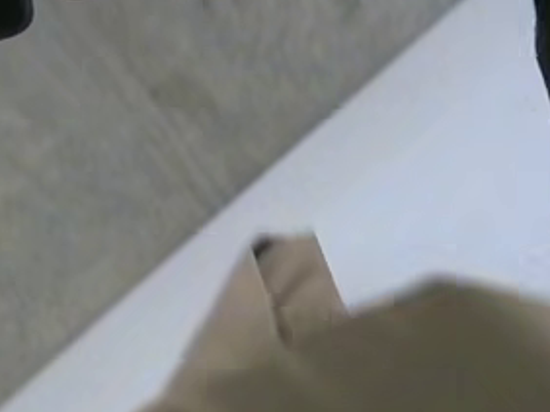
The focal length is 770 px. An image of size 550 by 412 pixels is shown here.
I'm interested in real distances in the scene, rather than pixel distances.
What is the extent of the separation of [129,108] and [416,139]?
23.8cm

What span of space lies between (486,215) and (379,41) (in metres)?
0.33

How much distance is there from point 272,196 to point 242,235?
5.0 centimetres

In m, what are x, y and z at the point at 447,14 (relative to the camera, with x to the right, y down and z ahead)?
(0.163, -0.182, 0.750)

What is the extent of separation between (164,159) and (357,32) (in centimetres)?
21.8

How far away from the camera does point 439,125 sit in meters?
0.57

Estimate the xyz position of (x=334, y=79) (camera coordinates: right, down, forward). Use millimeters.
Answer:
(53, -116, 714)

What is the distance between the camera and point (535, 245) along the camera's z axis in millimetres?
399

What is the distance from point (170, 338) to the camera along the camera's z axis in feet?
1.78

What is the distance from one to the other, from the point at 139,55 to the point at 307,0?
164 mm

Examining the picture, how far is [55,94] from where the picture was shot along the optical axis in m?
0.62

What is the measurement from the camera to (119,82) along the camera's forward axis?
0.64 metres

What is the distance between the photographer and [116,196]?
2.110 feet

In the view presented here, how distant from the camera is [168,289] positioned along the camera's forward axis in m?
0.61

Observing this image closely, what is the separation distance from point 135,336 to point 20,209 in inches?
5.72

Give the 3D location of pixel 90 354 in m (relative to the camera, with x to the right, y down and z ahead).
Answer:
(-0.147, 0.119, 0.600)

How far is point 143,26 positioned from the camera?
0.64 metres

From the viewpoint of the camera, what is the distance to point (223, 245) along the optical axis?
617 mm
